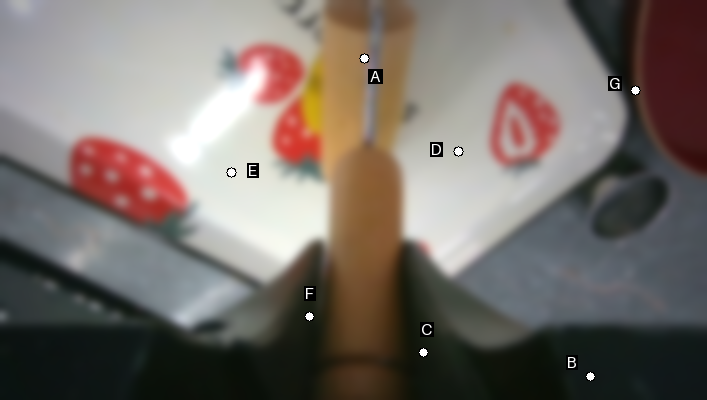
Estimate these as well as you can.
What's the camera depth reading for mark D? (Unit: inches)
10.5 in.
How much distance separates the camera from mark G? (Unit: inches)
9.3 in.
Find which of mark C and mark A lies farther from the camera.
Mark A.
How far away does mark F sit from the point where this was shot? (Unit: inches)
3.8 in.
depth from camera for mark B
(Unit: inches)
1.2 in.
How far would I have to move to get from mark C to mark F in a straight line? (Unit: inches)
1.2 in.
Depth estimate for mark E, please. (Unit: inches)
10.0 in.
